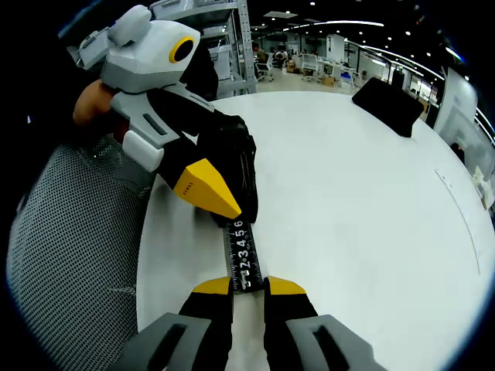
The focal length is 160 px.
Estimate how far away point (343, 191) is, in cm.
17.7
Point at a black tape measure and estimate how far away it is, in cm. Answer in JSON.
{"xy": [246, 276], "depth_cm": 10.7}
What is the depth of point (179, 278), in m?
0.129
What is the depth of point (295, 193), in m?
0.181
